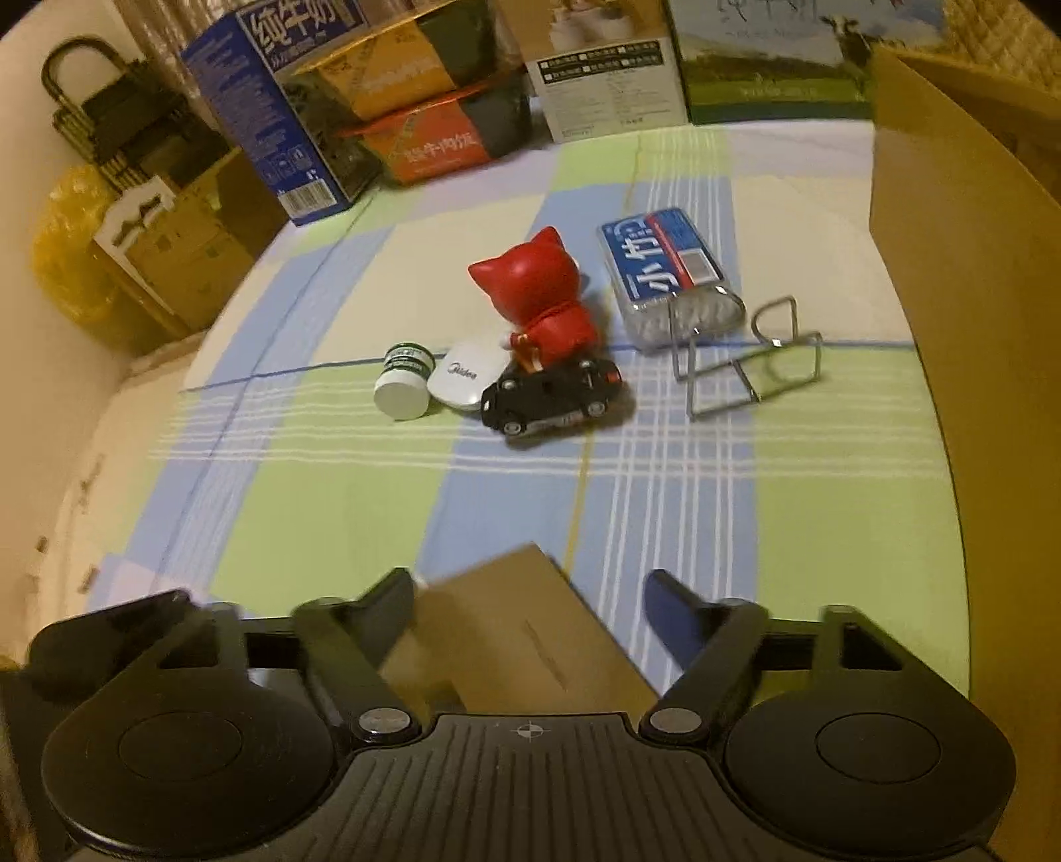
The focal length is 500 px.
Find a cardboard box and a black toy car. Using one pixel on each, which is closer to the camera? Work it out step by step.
Cardboard box: at (602, 67), depth ≈ 31.9 cm
Black toy car: at (576, 390), depth ≈ 21.8 cm
Depths: 21.8 < 31.9
Closer to the camera: black toy car
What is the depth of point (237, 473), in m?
0.29
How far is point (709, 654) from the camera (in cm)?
7.4
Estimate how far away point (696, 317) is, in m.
0.22
